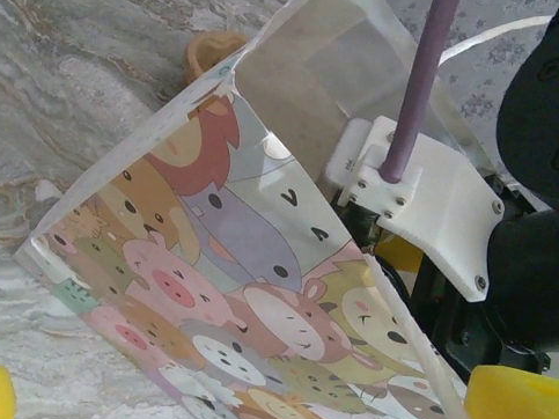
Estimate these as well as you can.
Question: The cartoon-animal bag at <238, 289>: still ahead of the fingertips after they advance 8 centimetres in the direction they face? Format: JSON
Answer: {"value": true}

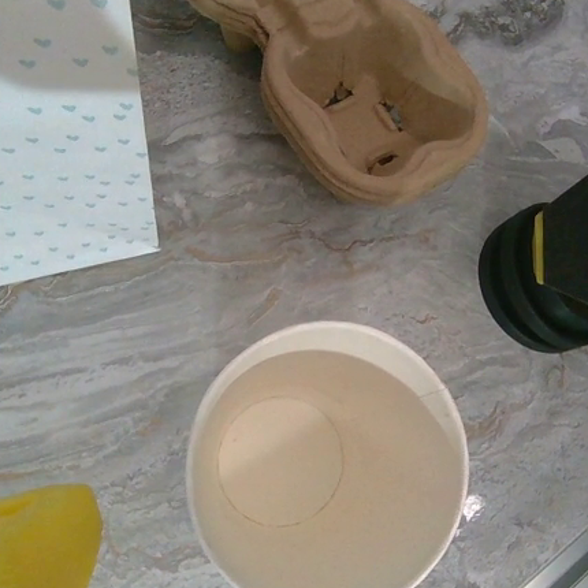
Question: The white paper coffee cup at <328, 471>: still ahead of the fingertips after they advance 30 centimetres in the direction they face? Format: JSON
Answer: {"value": false}

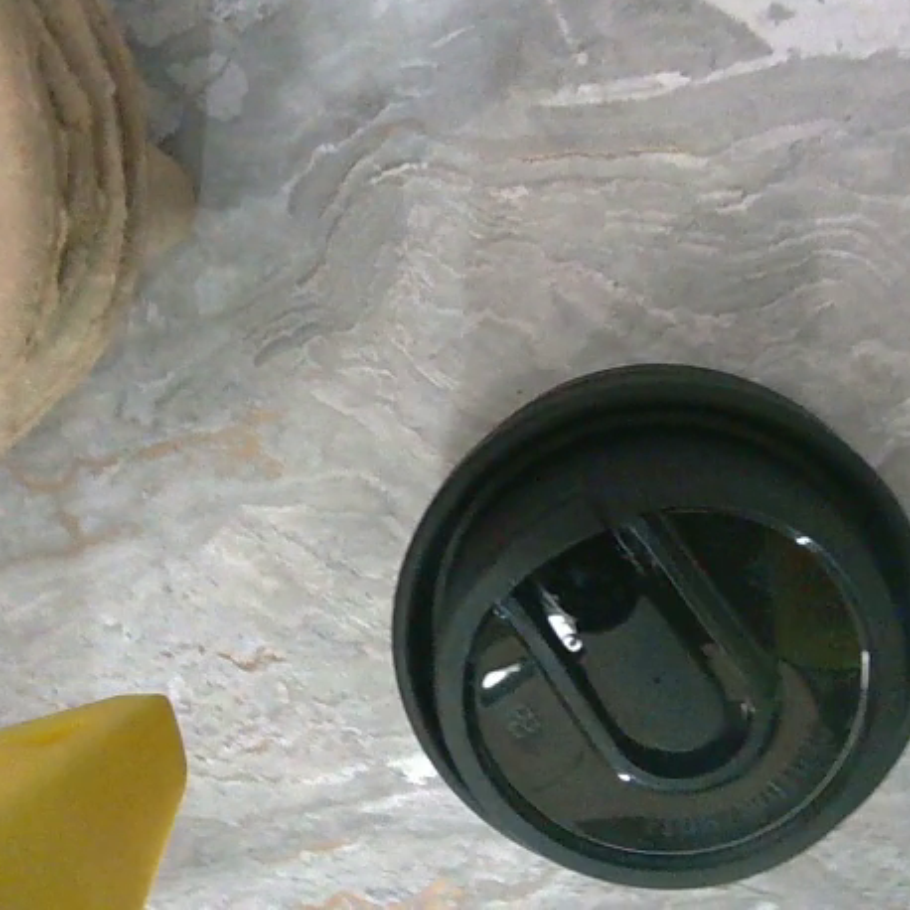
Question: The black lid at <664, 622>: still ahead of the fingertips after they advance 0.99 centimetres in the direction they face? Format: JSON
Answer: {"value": true}

